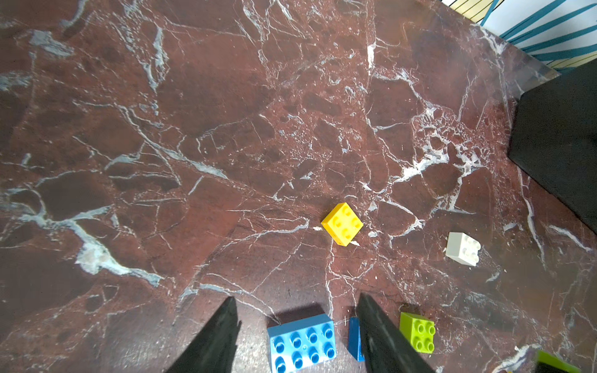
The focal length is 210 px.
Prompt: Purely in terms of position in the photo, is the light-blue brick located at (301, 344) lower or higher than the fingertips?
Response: lower

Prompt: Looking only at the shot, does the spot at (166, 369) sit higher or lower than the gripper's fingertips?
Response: lower

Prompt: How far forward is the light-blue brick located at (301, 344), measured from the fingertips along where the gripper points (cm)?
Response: 4.7 cm

